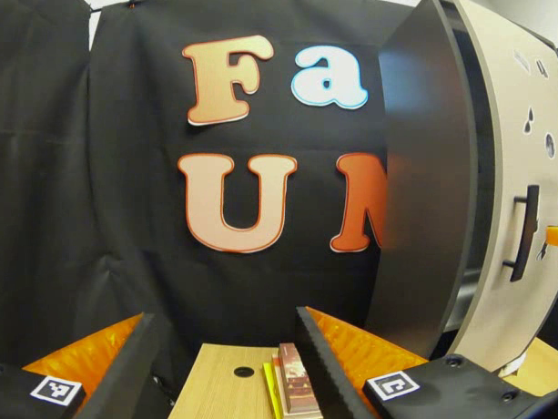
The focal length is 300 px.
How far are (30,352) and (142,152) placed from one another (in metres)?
0.74

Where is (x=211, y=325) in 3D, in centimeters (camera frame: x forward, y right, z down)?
(92.6, -21.5, 46.6)

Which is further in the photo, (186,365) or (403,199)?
(186,365)

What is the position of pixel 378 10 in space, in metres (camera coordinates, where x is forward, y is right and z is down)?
(0.812, 0.430, -0.820)

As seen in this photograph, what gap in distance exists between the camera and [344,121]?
83.2 centimetres

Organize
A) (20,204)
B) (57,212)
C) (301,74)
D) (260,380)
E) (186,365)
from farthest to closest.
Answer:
(186,365) → (301,74) → (260,380) → (57,212) → (20,204)

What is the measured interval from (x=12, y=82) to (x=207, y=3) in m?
0.76

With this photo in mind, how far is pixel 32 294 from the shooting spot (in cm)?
45.6

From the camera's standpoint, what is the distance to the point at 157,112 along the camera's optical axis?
80.4 centimetres

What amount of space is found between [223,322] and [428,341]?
694mm

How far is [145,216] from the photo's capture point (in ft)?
2.78

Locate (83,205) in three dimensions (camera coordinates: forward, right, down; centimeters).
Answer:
(69.8, -55.5, -0.2)

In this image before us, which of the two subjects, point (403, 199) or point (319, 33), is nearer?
point (403, 199)

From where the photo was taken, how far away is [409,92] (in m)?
0.53

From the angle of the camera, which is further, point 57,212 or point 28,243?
point 57,212

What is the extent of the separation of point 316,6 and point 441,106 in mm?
733

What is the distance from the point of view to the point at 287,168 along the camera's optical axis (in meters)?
0.83

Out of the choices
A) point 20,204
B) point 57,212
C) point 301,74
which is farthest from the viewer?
point 301,74

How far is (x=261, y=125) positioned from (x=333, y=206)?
0.34 metres

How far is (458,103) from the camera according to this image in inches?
14.42

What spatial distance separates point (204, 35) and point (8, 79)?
65.3cm

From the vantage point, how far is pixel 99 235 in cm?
76.7

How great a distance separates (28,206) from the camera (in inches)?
18.50
